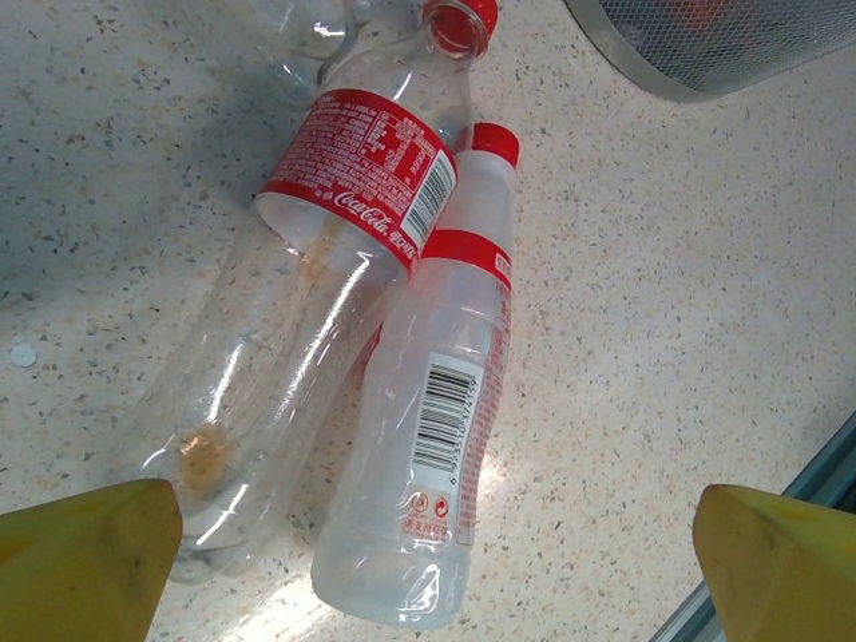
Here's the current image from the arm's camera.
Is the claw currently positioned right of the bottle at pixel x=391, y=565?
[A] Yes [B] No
[A]
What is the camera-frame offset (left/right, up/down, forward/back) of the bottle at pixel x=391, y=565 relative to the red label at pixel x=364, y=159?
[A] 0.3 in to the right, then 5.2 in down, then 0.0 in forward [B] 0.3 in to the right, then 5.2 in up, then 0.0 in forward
[A]
